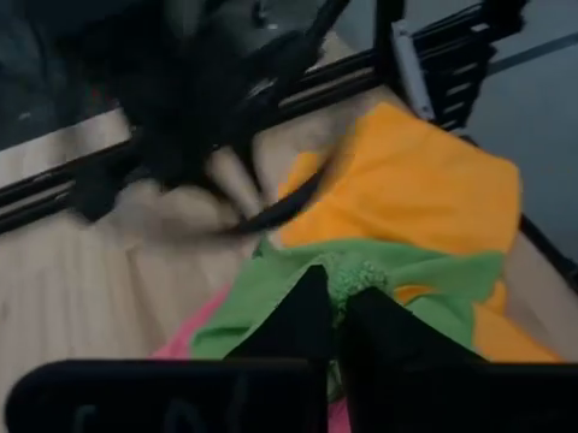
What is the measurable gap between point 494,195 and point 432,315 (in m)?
0.21

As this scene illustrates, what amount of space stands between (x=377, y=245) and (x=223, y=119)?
31.2 centimetres

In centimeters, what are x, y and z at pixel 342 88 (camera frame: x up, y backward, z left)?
(21.2, -64.5, -8.9)

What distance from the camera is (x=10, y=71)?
2.27 meters

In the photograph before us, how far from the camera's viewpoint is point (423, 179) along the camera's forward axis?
530 mm

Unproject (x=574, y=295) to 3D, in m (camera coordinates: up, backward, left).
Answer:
(-0.089, -0.426, -0.323)

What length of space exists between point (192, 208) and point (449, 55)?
1.649ft

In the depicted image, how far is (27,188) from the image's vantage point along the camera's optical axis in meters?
0.60

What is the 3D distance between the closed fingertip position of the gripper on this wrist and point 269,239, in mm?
401

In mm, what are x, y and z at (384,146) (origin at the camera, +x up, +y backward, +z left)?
(103, -567, -140)

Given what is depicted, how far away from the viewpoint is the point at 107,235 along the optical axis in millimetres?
553

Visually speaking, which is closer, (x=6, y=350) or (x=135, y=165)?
(x=135, y=165)

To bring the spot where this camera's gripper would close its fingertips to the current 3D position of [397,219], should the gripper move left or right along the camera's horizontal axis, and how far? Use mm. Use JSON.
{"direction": "right", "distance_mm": 127}

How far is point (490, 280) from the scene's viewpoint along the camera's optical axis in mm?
421

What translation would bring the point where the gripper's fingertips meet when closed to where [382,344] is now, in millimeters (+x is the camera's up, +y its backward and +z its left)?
(-1, 46, -2)

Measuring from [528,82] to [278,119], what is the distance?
1.74 meters

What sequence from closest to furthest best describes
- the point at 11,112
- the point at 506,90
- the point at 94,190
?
the point at 94,190 → the point at 506,90 → the point at 11,112

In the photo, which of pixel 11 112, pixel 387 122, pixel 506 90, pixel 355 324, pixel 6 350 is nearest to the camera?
pixel 355 324

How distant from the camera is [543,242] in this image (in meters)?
0.47

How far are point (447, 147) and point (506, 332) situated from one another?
271mm

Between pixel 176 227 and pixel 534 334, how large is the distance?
1.495 ft

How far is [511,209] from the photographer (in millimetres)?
485

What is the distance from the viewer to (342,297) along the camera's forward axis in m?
0.09

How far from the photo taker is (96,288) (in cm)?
50.8

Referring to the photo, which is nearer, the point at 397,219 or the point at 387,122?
the point at 397,219

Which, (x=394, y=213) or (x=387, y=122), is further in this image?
(x=387, y=122)

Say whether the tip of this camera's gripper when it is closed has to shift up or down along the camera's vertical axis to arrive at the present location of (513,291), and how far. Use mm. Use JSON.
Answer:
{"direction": "down", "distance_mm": 66}
